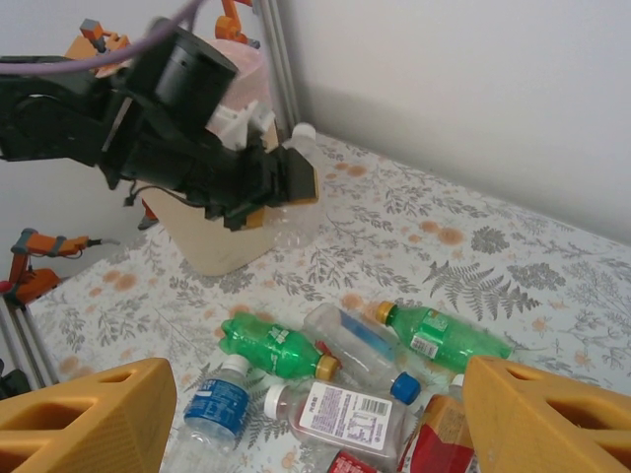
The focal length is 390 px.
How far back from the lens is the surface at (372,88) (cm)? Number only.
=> 82.9
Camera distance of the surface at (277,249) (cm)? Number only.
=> 68.7
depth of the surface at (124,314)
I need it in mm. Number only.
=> 636
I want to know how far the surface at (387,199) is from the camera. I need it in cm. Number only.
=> 73.7
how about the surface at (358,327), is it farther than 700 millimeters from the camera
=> No.
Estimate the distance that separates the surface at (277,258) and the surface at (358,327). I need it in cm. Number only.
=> 22.9
